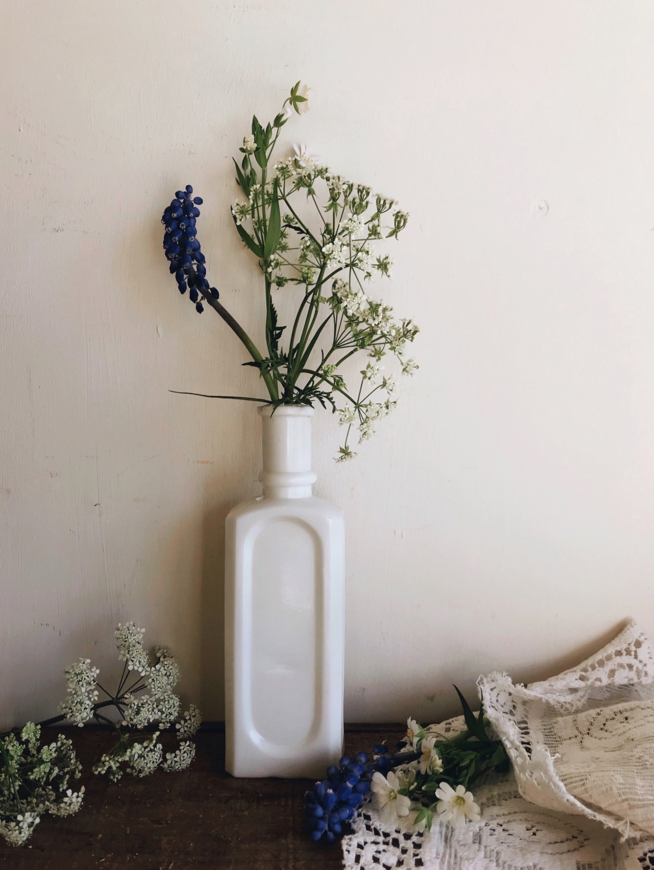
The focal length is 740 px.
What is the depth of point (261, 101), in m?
0.319
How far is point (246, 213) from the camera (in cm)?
30.5
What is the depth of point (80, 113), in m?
0.318
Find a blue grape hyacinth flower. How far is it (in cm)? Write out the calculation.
Location: (186, 247)
Edge pixels: (176, 191), (198, 313)
Size in pixels = sqrt((198 - 176)^2 + (313 - 191)^2) = 124 px
Physical size ≈ 5.0 cm
Depth = focal length * physical size / size in pixels = 740 * 5.0 / 124 = 29.8 cm
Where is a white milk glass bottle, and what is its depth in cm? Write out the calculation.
Location: (283, 614)
Edge pixels: (280, 776), (288, 405)
Size in pixels = sqrt((288 - 280)^2 + (776 - 405)^2) = 371 px
Physical size ≈ 14.9 cm
Depth = focal length * physical size / size in pixels = 740 * 14.9 / 371 = 29.7 cm
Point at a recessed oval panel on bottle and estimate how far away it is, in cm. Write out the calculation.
Location: (285, 631)
Edge pixels: (282, 746), (289, 517)
Size in pixels = sqrt((289 - 282)^2 + (746 - 517)^2) = 229 px
Physical size ≈ 9.3 cm
Depth = focal length * physical size / size in pixels = 740 * 9.3 / 229 = 30.1 cm
